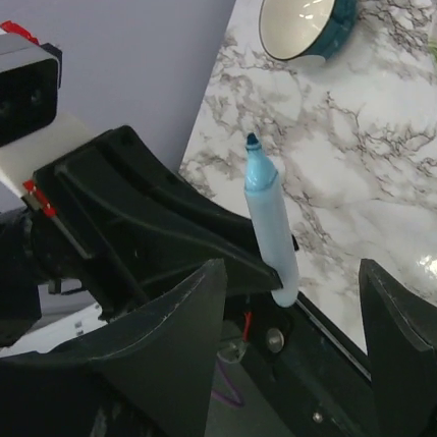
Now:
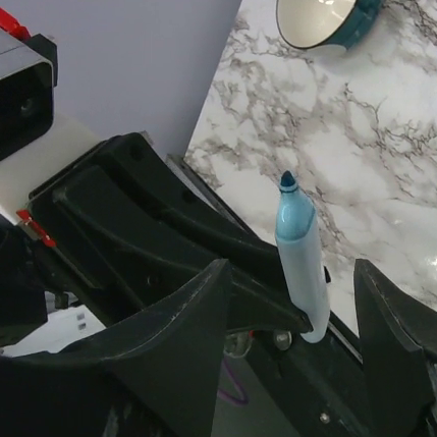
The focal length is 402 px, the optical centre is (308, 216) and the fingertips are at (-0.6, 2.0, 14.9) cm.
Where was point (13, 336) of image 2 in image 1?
[8, 334]
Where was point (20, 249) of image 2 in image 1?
[19, 236]
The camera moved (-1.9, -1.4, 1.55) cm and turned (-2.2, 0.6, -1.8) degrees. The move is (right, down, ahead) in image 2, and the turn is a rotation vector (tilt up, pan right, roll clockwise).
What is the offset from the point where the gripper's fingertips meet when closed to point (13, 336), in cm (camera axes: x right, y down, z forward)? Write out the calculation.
Same point in image 1: (8, 334)
Lens distortion: small
Without the rotation = (8, 334) rotated by (2.2, -0.6, 1.8) degrees = (1, 309)
Parallax in y = 309 - 336 = -27 px
Pixels from centre = 309 - 216 = 93 px
Depth = (focal length × move down - pixels from centre × move ahead) / parallax = (402 × (-1.4) - 93 × 1.55) / (-27) = (-562.8 - 144.15) / (-27) = -706.95 / (-27) = 26.2 cm
Right of the camera ≈ -19.5 cm
Down from the camera ≈ 8.0 cm
Offset = (right, down, depth) - fingertips = (-19.5, 8.0, 26.2) - (-0.6, 2.0, 14.9) = (-18.9, 6.0, 11.3) cm
Is that point where the fingertips would close? no
